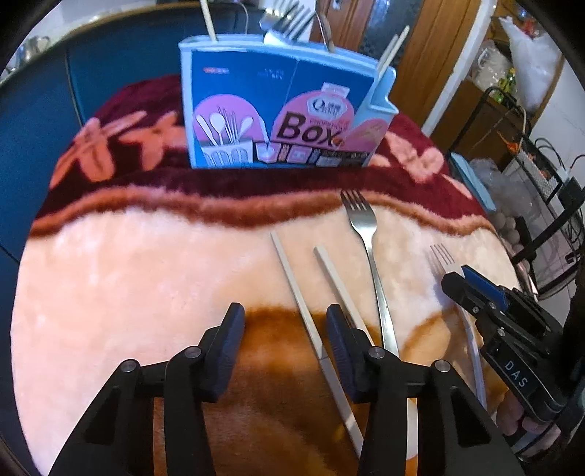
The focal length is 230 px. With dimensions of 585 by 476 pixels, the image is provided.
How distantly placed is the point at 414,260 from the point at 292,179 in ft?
0.406

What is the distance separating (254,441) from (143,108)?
0.385 metres

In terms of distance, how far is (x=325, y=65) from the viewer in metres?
0.105

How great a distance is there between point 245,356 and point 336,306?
5.7 centimetres

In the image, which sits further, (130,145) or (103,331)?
(130,145)

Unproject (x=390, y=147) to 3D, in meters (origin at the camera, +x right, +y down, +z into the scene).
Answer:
(0.145, -0.146, 0.271)

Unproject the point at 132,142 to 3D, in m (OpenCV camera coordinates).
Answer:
(-0.172, -0.119, 0.186)

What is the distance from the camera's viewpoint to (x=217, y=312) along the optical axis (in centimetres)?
12.2

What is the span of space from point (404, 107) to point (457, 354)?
1.510 m

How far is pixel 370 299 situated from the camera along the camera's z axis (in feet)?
0.469

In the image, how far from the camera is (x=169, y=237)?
0.456 feet

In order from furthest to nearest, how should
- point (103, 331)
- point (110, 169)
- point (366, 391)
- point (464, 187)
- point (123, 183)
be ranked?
point (464, 187) → point (110, 169) → point (123, 183) → point (103, 331) → point (366, 391)

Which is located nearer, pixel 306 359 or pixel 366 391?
pixel 366 391

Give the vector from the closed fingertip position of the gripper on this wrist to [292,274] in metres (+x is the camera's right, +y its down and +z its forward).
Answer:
(0.003, -0.020, 0.010)

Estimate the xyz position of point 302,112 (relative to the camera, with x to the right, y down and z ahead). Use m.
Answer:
(0.011, -0.099, 0.141)

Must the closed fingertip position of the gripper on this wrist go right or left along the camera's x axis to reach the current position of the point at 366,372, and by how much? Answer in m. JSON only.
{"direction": "right", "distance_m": 0.029}

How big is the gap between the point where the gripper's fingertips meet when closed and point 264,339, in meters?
0.023

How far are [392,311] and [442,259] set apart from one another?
7.1cm

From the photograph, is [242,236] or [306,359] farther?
[242,236]

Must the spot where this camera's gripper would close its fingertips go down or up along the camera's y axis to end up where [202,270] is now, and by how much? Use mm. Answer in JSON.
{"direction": "up", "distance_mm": 23}

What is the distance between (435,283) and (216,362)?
17.3cm

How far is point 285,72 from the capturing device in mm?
108

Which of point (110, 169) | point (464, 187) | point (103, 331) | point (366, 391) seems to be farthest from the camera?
point (464, 187)

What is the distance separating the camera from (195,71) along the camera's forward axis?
99mm

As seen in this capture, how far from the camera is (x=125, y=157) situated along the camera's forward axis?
182 mm

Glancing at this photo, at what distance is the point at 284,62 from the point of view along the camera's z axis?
0.101 meters

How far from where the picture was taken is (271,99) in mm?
127
